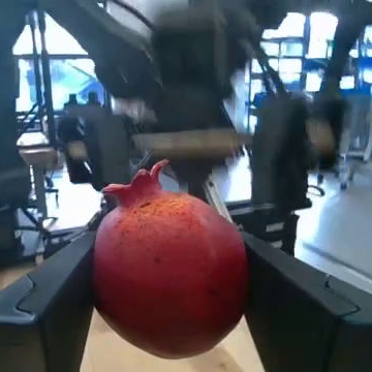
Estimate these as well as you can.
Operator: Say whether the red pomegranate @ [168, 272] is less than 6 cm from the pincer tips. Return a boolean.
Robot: true
